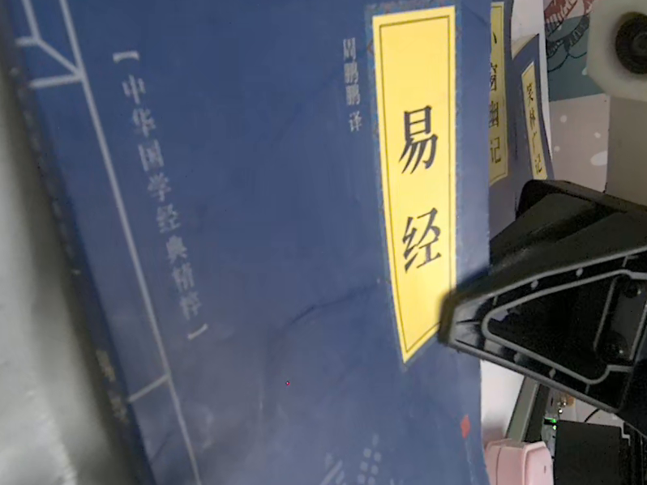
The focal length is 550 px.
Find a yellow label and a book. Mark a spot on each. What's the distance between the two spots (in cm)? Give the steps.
Yellow label: at (413, 38), depth ≈ 14.8 cm
Book: at (256, 102), depth ≈ 11.1 cm
Difference in the image plane ≈ 4.7 cm
Depth difference = 14.8 - 11.1 = 3.7 cm
Total distance = sqrt(difference in the image plane^2 + depth difference^2) = sqrt(4.7^2 + 3.7^2) = 6.0 cm
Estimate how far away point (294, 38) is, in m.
0.117
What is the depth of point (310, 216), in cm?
12.8
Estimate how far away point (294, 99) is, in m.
0.120
